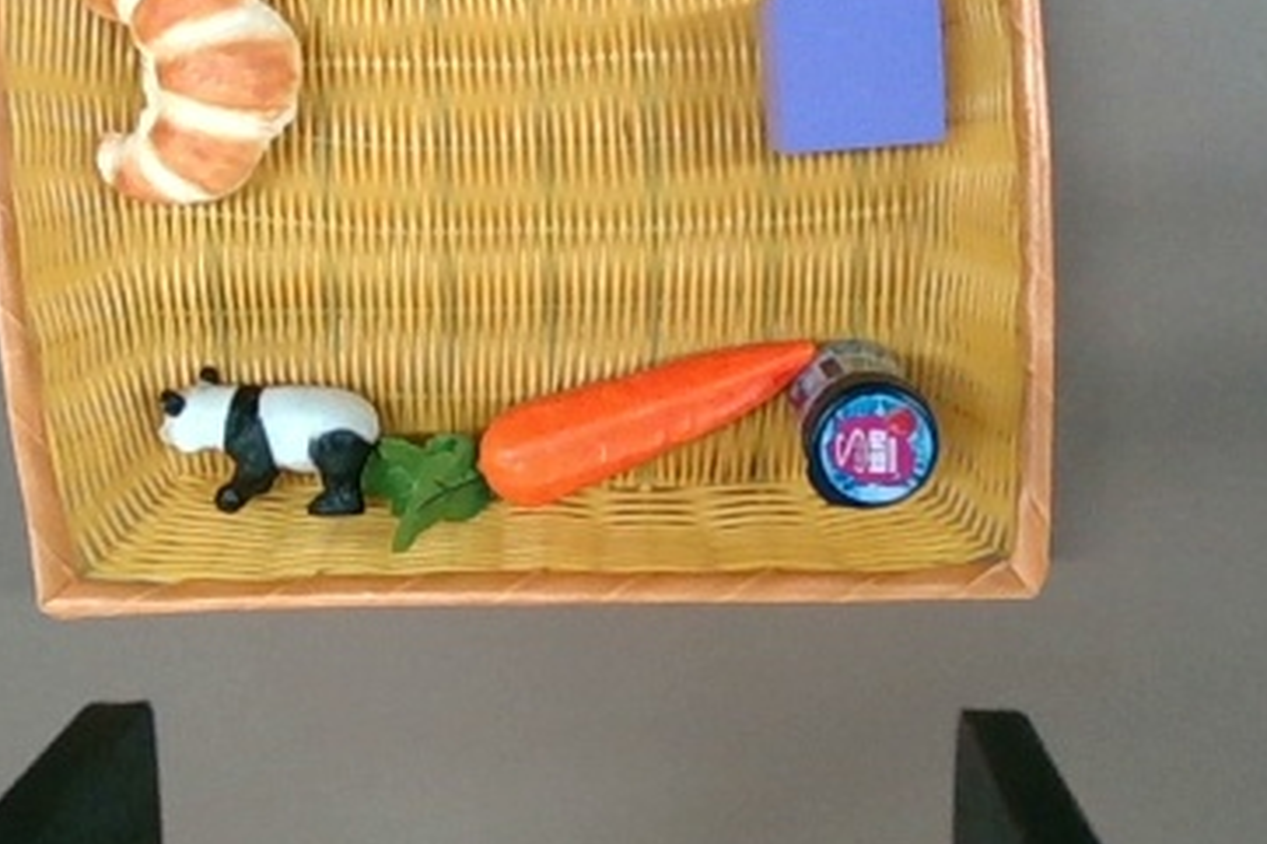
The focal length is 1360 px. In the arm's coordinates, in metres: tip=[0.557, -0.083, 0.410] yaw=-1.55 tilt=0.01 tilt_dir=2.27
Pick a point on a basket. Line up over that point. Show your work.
Basket: at (526, 194)
Going straight down, the gripper lands at: (626, 333)
Offset right in the picture ≈ -0.040 m
Offset up in the picture ≈ 0.060 m
Picture right, in the arm's axes = (cos(yaw), sin(yaw)) = (cos(-1.55), sin(-1.55)) = (0.021, -1.000)
Picture up, in the arm's axes = (-sin(yaw), cos(yaw)) = (1.000, 0.021)
Move = offset right × picture right + offset up × picture up = -0.040 × (0.021, -1.000) + 0.060 × (1.000, 0.021) = (0.059, 0.041) m
Goal = tip + move = (0.557, -0.083) + (0.059, 0.041) = (0.616, -0.042) m
Distance to move = √(0.059² + 0.041²) = 0.072 m
Lined up before moving (within 0.02 m)? 0.072 ≥ 0.02, so no
